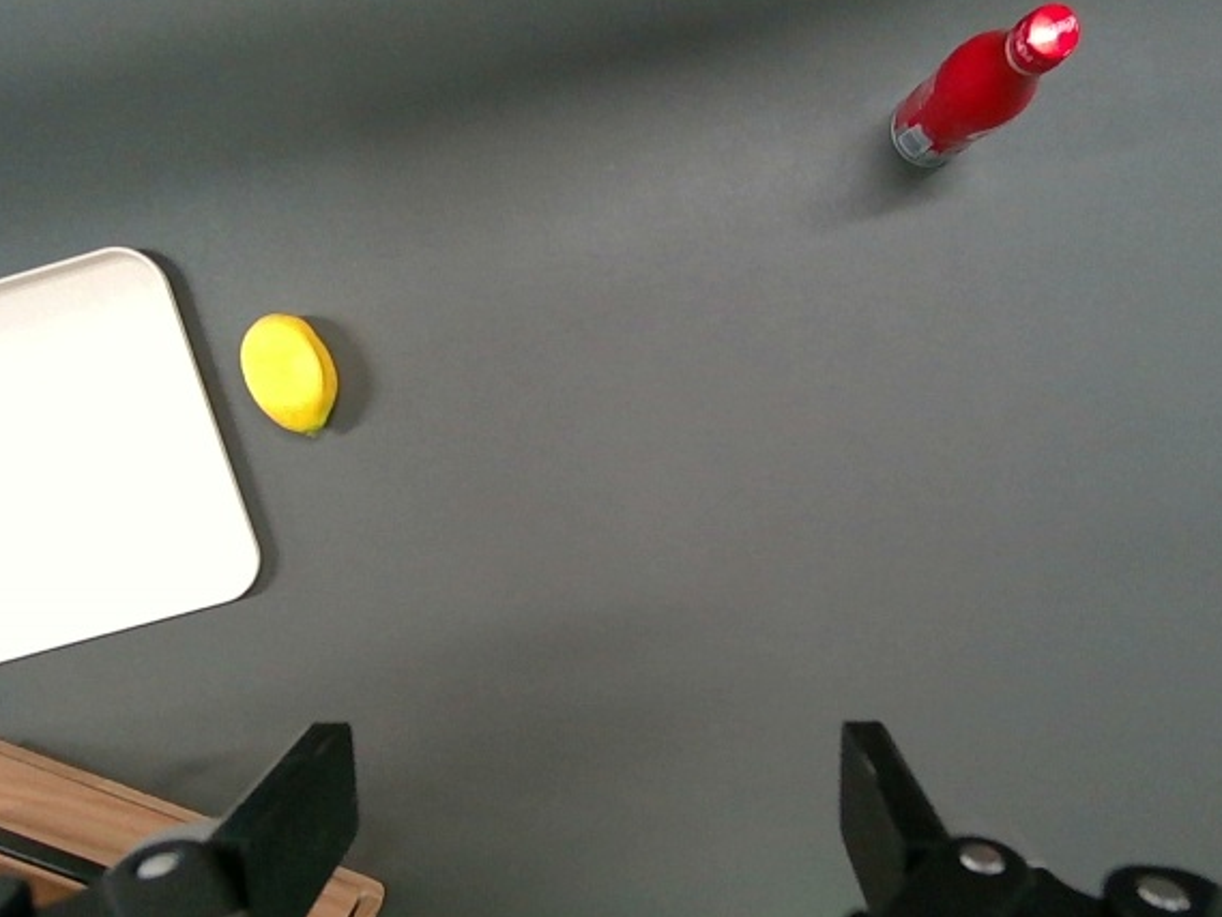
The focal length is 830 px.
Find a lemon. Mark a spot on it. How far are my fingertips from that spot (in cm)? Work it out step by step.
Where the fingertips would meet: pixel (589, 738), depth: about 15.5 cm
Lemon: pixel (284, 357), depth: about 56.8 cm
Forward = object depth - fingertip depth = 56.8 - 15.5 = 41.3 cm
Right of the fingertips: about -23.6 cm
Down from the fingertips: about -12.0 cm
Total distance = sqrt(forward^2 + right^2 + down^2) = sqrt(41.3^2 + (-23.6)^2 + (-12.0)^2) = 49.1 cm
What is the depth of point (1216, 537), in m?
0.627
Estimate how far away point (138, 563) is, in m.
0.625
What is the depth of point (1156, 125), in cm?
58.9
